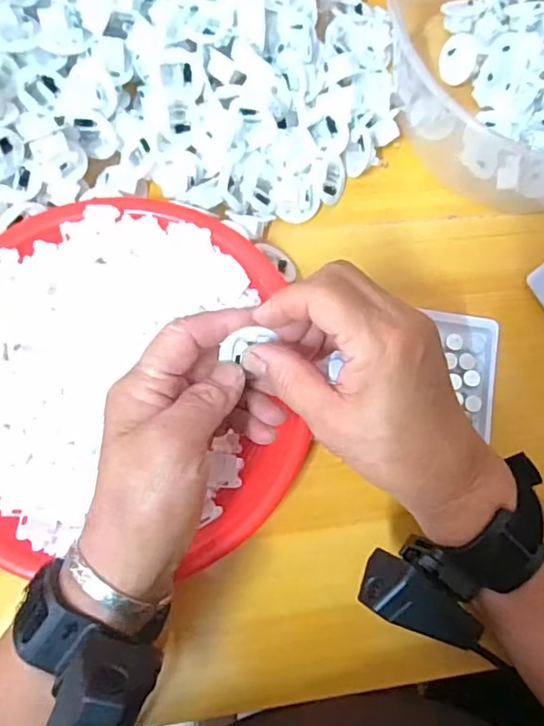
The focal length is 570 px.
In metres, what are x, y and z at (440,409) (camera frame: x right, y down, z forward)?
(0.079, 0.021, 0.257)

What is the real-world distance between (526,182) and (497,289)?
0.081 metres

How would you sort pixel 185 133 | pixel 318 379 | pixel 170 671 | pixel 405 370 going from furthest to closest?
pixel 185 133
pixel 170 671
pixel 318 379
pixel 405 370

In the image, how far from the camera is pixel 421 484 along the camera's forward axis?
0.855ft

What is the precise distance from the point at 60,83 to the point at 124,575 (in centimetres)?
30.4

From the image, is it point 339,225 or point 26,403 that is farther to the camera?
point 339,225

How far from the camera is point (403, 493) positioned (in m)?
0.263

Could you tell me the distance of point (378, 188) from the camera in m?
0.406

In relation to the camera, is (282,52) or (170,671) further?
(282,52)

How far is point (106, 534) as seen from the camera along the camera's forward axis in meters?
0.263

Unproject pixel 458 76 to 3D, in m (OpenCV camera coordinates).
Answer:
(0.137, -0.208, 0.410)

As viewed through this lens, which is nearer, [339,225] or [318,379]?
[318,379]

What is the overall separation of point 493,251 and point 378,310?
18.4 centimetres

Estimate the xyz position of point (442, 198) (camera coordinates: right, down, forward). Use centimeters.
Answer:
(12.3, -11.7, 40.3)

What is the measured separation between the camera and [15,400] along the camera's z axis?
1.195 ft

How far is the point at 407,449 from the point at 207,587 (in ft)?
0.551

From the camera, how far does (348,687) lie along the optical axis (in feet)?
1.111

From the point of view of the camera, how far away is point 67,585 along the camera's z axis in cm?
26.6

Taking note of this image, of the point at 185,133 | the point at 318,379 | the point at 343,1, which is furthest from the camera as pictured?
the point at 343,1

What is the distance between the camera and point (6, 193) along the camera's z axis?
374mm

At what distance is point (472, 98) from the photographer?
16.34 inches

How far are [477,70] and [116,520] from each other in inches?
14.85

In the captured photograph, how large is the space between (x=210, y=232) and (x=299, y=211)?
0.221 ft
